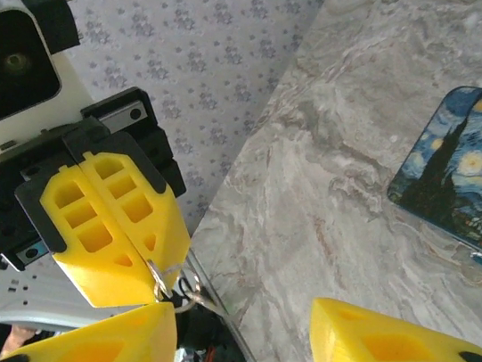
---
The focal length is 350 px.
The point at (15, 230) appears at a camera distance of seventeen centimetres.
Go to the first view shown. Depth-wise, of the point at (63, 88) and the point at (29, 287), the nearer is the point at (63, 88).
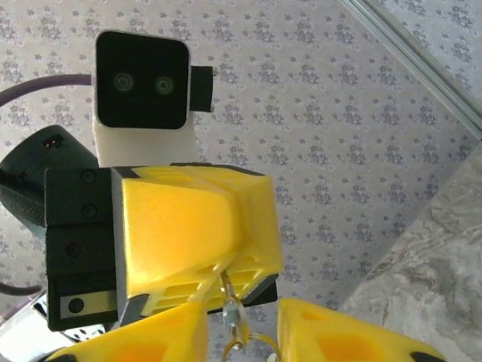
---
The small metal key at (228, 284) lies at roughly ten centimetres from the camera.
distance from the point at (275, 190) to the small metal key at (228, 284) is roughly sixty-six centimetres
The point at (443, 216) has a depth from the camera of sixty-four centimetres.
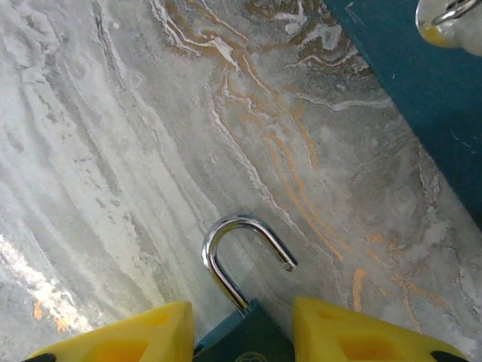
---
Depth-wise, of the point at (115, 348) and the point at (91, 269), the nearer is the point at (115, 348).
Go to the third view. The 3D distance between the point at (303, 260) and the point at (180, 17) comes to eight centimetres.
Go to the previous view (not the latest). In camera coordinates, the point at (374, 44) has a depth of seventy-six centimetres.
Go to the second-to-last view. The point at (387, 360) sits six centimetres from the camera.
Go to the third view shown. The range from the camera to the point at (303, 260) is ten centimetres.
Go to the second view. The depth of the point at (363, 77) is seventy-six centimetres.
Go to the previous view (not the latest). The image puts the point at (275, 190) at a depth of seventy-five centimetres.
